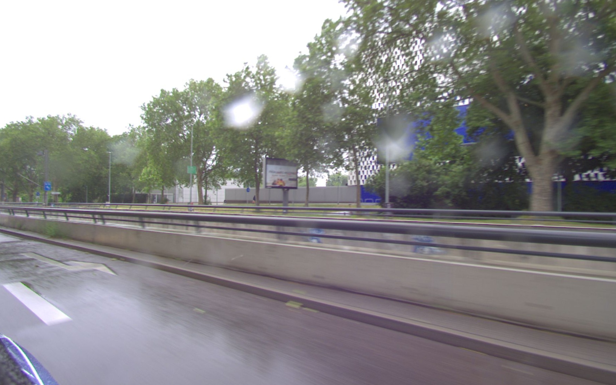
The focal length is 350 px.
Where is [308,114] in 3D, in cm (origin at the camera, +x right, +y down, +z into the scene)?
(1, -649, 2990)

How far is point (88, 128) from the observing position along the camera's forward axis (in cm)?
7894

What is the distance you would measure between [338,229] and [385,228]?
211 centimetres

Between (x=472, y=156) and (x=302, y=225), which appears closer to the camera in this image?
(x=302, y=225)

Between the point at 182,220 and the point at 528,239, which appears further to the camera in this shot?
the point at 182,220

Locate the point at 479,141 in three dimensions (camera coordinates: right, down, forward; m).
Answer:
(15.00, -4.30, 30.57)

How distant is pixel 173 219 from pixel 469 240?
17.3 m

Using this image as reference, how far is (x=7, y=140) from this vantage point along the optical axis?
229ft

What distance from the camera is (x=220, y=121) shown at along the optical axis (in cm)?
3537

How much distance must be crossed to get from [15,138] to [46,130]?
236 inches

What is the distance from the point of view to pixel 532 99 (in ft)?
86.9

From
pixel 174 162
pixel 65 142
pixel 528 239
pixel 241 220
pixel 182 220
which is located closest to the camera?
pixel 528 239

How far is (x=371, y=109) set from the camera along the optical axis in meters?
27.4

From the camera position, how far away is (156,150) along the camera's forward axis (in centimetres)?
5756

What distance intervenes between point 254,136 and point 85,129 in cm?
6403

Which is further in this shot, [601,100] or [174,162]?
[174,162]

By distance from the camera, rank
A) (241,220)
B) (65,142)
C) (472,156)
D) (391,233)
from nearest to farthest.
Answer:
(391,233), (241,220), (472,156), (65,142)

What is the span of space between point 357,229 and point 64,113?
8715cm

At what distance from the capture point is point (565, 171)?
3038 cm

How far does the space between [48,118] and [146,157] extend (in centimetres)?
2192

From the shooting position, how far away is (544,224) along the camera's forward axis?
9953 mm

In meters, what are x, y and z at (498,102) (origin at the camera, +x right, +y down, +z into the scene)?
(12.19, -5.62, 22.34)

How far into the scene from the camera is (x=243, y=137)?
33489mm
